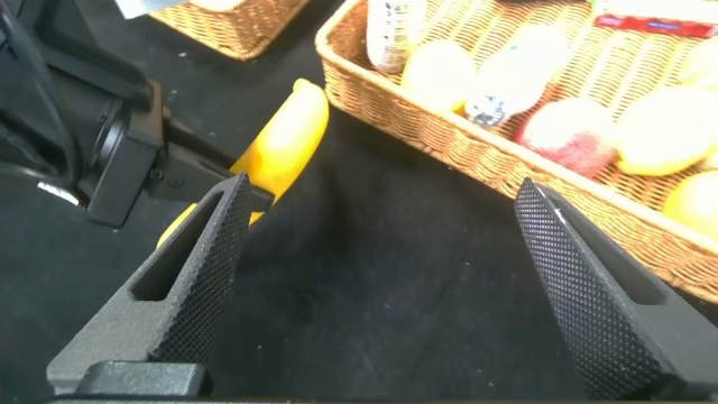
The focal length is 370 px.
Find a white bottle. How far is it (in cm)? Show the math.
Position in the image: (399, 33)
Endpoints: (367, 36), (420, 36)
Size in the image = 420 - 367 = 53 px
True size ≈ 4.9 cm
Depth = focal length · true size / size in the image = 370 · 4.9 / 53 = 34.2 cm
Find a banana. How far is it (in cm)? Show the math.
Position in the image: (277, 155)
Endpoints: (268, 123), (311, 156)
Size in the image = √((311 - 268)² + (156 - 123)²) = 54 px
True size ≈ 3.5 cm
Depth = focal length · true size / size in the image = 370 · 3.5 / 54 = 24.0 cm
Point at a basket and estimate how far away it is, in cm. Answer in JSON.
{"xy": [624, 62], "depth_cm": 36.7}
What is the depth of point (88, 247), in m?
0.330
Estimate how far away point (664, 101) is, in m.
0.288
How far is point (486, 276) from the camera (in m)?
0.298
